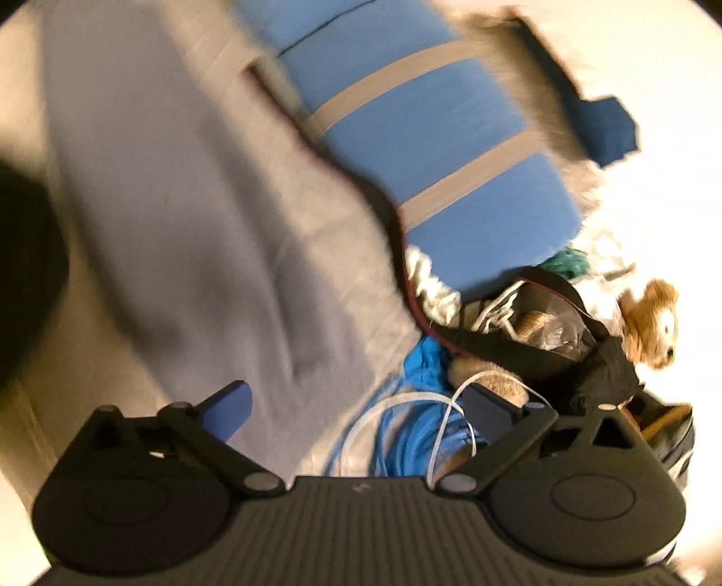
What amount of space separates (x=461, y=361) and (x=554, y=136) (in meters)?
0.497

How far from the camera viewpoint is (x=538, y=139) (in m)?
0.483

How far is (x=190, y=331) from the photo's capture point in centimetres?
19.6

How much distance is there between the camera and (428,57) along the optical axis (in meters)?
0.443

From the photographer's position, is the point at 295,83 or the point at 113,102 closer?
the point at 113,102

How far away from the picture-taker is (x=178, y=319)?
19.3cm

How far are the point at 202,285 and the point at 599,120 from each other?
2.256 ft

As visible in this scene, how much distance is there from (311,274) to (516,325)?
0.375m

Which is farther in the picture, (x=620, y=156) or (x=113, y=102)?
(x=620, y=156)

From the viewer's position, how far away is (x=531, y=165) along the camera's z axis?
47.3 cm

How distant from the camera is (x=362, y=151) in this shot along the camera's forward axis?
499 mm

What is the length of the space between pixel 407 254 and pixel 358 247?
0.298ft

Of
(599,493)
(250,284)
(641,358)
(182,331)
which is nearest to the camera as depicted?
(599,493)

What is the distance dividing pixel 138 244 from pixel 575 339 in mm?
561

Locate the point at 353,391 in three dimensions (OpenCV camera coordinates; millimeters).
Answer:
(-4, 70, 268)

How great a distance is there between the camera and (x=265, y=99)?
0.430 meters

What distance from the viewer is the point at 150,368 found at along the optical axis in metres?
0.174

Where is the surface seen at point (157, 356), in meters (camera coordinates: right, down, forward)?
(-0.123, 0.031, 0.176)

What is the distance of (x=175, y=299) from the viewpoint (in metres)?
0.195

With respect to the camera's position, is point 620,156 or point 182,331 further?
point 620,156

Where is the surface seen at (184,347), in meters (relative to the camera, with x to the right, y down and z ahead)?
(-0.109, 0.026, 0.189)

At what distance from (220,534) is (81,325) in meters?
0.182

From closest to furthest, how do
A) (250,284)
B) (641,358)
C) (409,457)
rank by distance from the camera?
(250,284) → (409,457) → (641,358)
